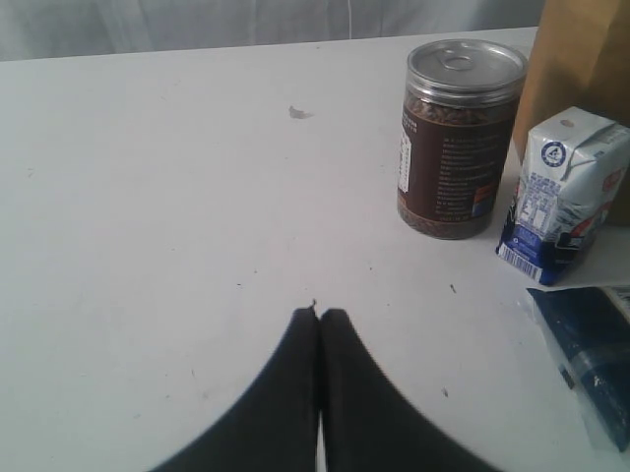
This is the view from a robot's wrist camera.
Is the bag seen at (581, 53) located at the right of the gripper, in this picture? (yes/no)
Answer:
Yes.
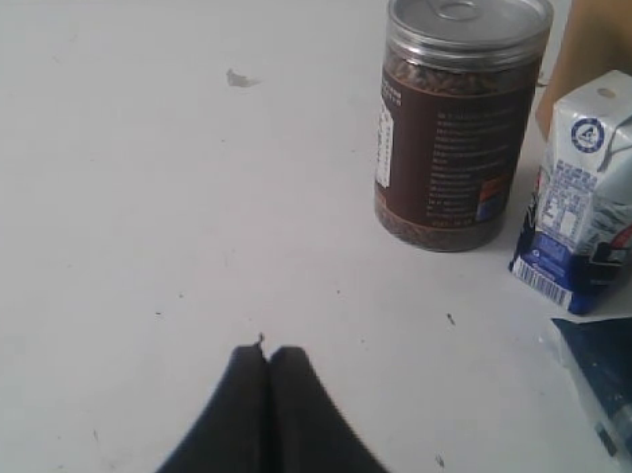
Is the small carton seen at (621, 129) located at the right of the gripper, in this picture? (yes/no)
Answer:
Yes.
